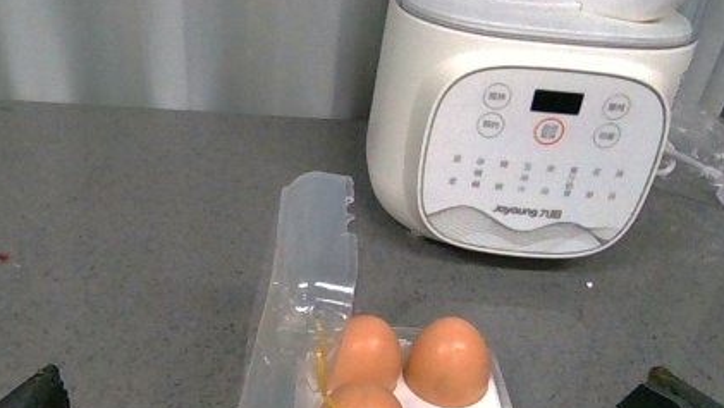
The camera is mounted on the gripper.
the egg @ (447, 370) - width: 0.040 m.
